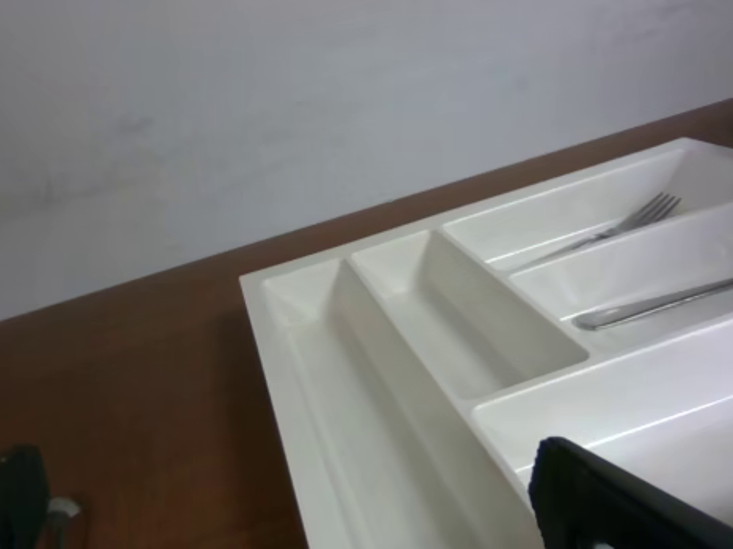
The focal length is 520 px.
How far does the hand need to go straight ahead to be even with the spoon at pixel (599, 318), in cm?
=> About 25 cm.
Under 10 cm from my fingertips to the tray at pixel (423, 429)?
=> No.
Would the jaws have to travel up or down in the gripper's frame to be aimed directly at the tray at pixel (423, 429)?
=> Down.
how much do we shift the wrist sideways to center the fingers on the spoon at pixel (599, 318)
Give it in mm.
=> 220 mm to the right.
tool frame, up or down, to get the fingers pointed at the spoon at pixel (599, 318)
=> Down.
